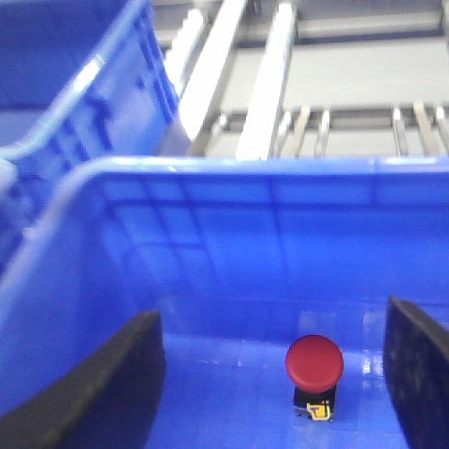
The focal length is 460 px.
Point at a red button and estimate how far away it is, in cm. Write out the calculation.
Pixel: (313, 359)
Opposite edges: (285, 363), (342, 363)
Size in the image = 342 - 285 = 57 px
Actual size: about 3.7 cm
Depth = focal length * actual size / size in the image = 460 * 3.7 / 57 = 29.9 cm
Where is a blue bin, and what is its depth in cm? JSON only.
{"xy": [254, 256], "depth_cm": 37.2}
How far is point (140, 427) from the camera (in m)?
0.10
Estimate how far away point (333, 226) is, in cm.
33.1
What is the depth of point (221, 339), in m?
0.40
